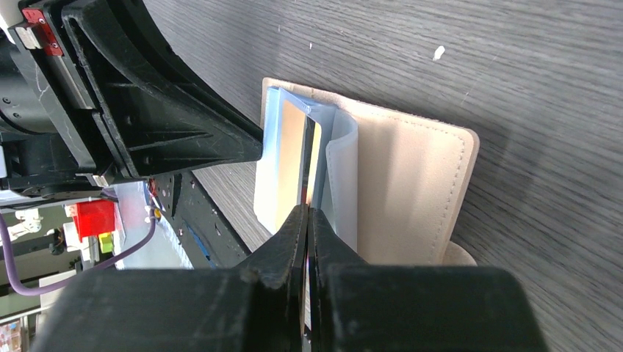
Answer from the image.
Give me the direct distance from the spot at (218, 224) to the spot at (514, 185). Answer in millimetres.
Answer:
264 millimetres or so.
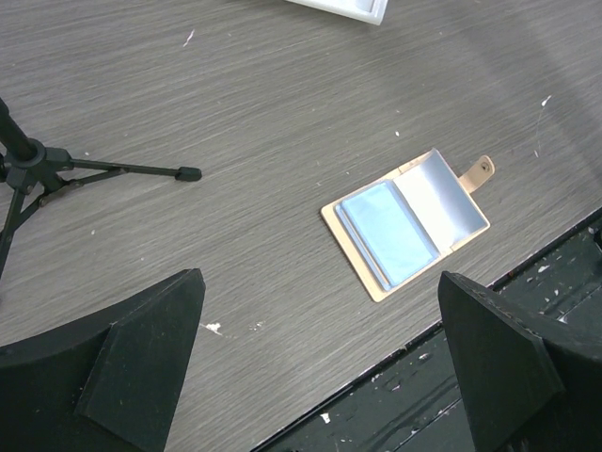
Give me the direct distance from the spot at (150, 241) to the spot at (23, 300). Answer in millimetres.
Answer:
100 millimetres or so.
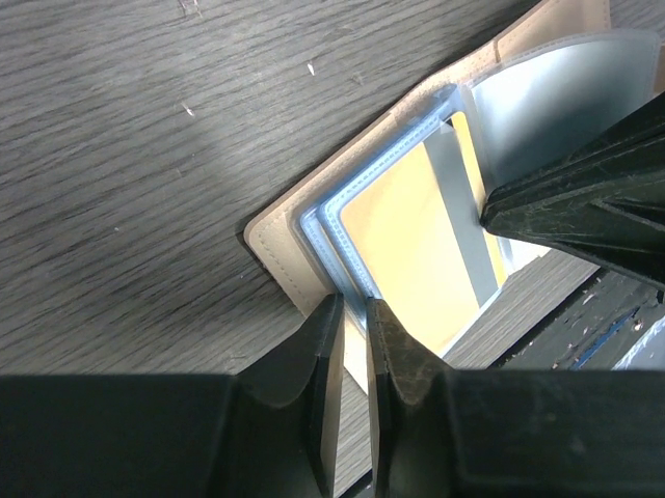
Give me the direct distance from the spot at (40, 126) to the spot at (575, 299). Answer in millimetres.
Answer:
275 millimetres or so.
